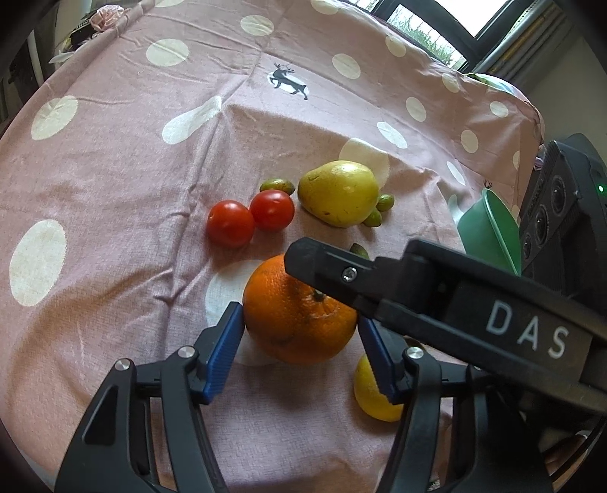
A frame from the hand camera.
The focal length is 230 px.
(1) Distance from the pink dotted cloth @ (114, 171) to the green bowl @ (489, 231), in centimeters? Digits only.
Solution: 36.9
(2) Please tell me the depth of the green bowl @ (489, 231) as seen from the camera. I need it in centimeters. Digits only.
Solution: 19.7
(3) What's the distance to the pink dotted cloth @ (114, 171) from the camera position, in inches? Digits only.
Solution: 5.3
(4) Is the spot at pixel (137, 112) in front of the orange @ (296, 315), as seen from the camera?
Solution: No
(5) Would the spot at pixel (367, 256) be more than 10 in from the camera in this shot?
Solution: No
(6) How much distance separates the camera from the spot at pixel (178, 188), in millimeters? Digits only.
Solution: 125
